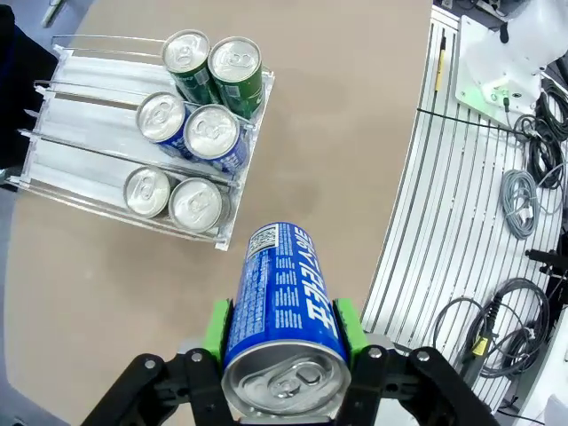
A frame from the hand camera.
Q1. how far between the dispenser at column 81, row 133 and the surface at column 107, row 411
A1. 464 mm

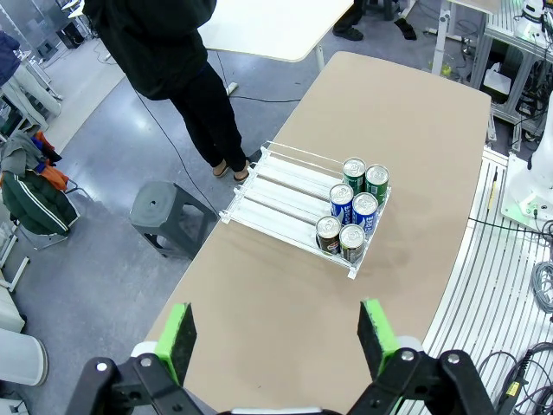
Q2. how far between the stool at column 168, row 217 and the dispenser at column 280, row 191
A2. 837 mm

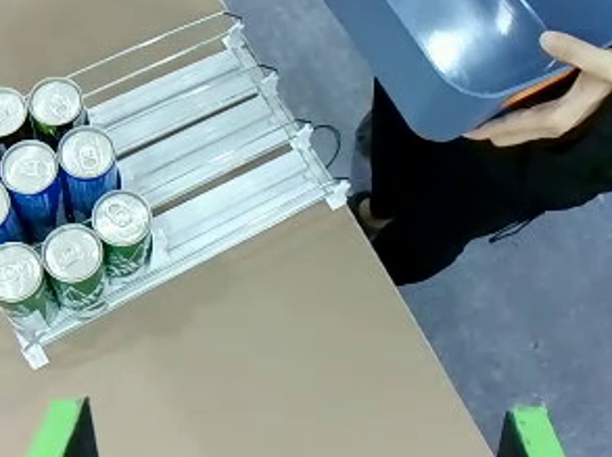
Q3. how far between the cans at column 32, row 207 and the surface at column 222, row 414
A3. 274 mm

